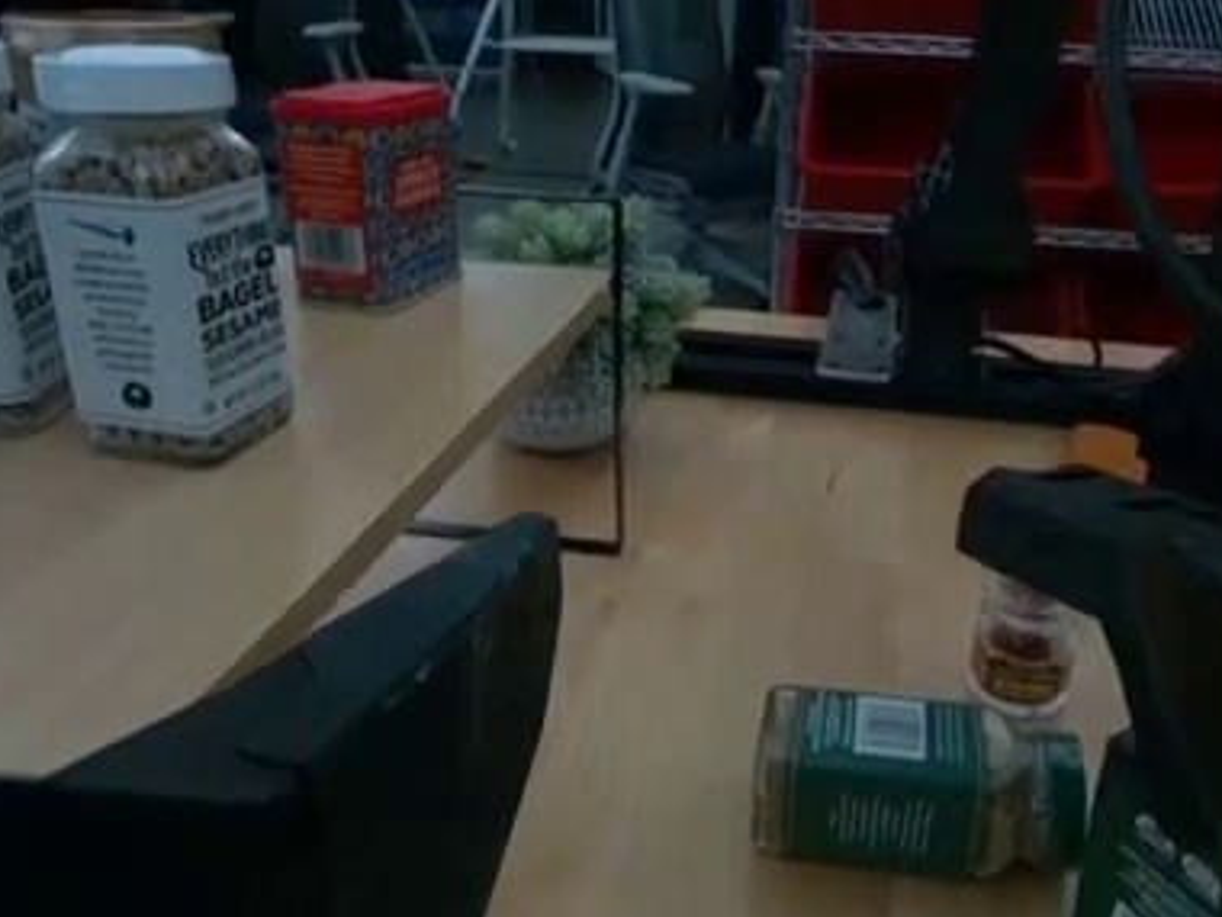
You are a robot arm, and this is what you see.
**which way must the jar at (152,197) travel sideways to end up centred in the photo?**
right

**Looking at the picture, would you say the barcode label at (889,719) is left or right of the jar?**
right

**Picture-wise, does getting the jar to the barcode label require moving it down or up?**
down

